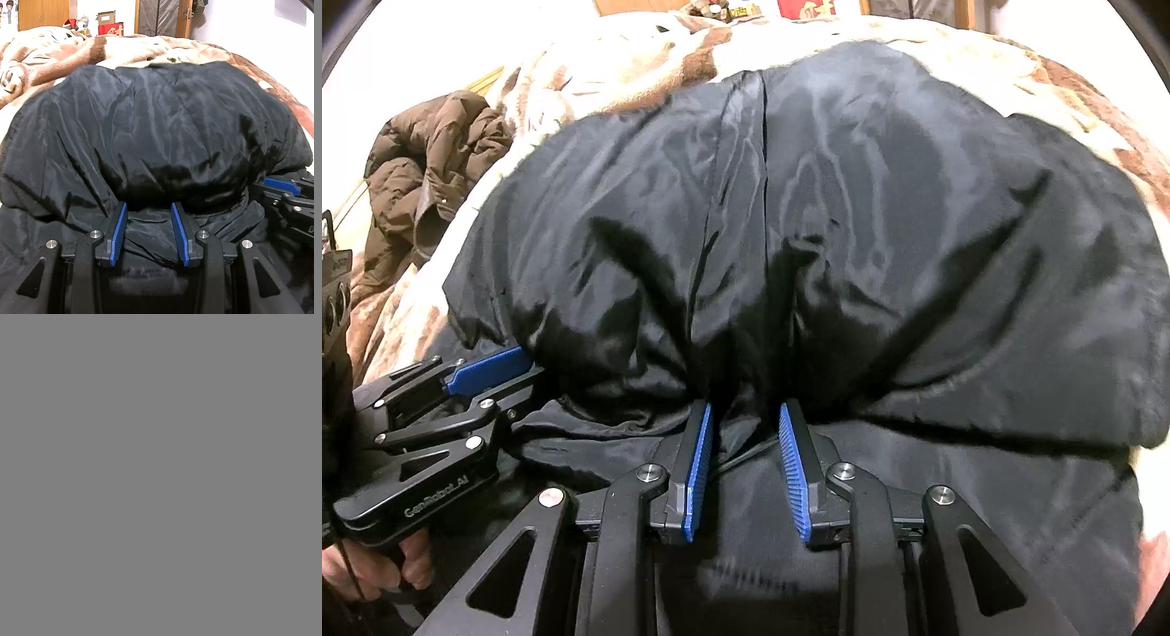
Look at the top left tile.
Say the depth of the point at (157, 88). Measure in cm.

Around 12.9 cm.

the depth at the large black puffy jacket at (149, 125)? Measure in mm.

Its depth is about 110 mm.

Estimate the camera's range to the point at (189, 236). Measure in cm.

About 7.2 cm.

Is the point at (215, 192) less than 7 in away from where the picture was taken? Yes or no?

yes

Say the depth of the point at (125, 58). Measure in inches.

That's 16.2 in.

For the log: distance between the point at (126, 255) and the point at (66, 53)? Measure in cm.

57.4 cm

